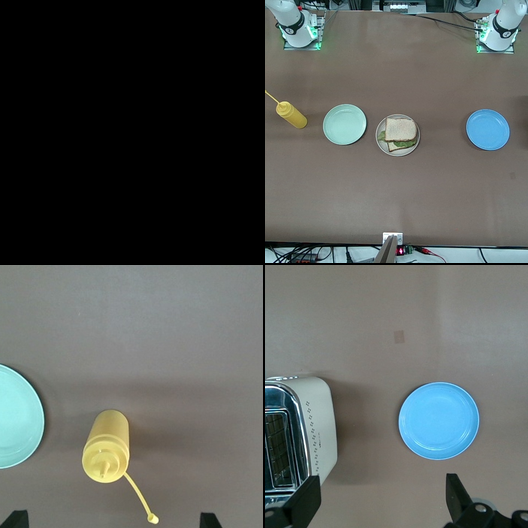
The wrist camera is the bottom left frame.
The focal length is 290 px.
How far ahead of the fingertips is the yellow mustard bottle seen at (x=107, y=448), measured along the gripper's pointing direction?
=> It's 0.220 meters.
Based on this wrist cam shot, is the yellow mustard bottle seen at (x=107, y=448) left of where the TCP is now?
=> yes
